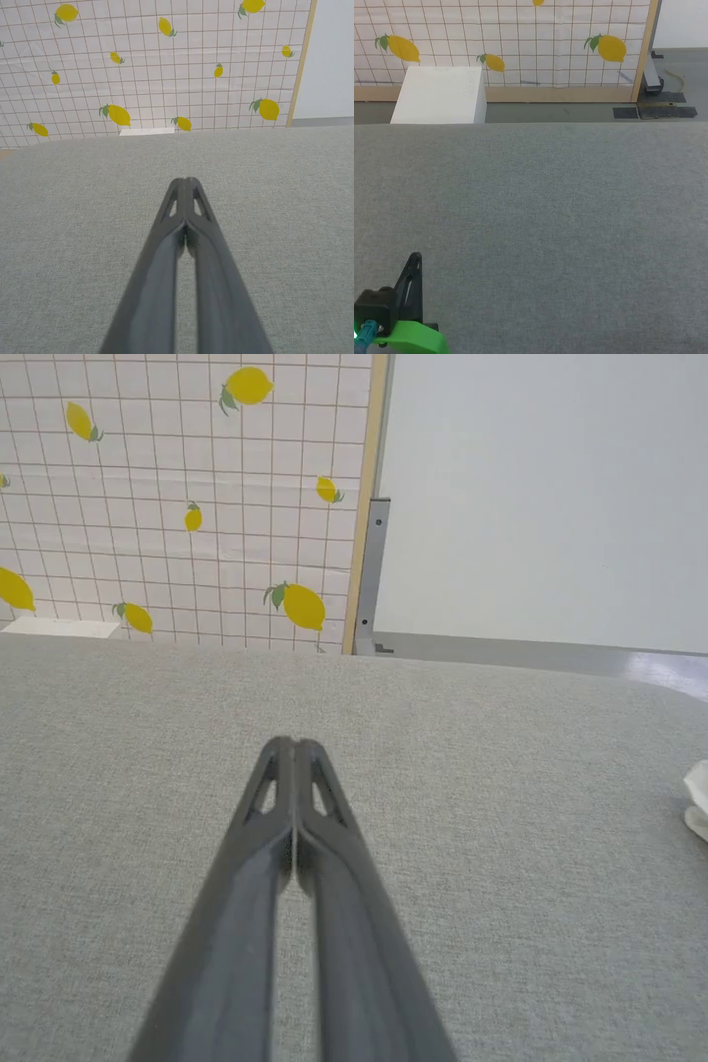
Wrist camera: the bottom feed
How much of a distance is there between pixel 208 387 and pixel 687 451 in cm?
86.2

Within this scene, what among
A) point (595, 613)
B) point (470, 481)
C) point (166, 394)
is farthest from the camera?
point (595, 613)

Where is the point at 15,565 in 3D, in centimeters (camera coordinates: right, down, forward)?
(-65.9, -28.1, 85.7)

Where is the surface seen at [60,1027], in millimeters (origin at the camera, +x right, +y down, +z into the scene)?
(-108, 119, 163)

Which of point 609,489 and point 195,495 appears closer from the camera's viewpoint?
point 195,495

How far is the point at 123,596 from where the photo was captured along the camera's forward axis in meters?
0.901

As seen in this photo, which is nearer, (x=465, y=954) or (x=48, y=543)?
(x=465, y=954)

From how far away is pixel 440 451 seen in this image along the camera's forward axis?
3.072 feet

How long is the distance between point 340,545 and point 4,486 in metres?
0.616

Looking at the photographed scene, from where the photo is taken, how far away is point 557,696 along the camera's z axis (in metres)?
0.424

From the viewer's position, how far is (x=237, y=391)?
724 millimetres

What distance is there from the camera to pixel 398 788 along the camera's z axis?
29.1 cm

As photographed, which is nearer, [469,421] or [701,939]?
[701,939]

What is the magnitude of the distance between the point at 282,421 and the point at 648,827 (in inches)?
29.24

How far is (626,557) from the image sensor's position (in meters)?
1.067

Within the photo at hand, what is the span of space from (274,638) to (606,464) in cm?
69.7

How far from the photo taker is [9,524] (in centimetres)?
81.2

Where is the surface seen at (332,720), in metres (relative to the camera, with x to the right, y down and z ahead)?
(-0.015, 0.009, 0.341)

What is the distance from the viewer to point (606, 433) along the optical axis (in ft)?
3.071

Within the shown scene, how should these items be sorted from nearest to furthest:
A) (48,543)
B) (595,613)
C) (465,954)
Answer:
(465,954)
(48,543)
(595,613)

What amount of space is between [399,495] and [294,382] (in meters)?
0.319

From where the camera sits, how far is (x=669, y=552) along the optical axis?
1.065m

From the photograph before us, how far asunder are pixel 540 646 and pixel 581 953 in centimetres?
105.7
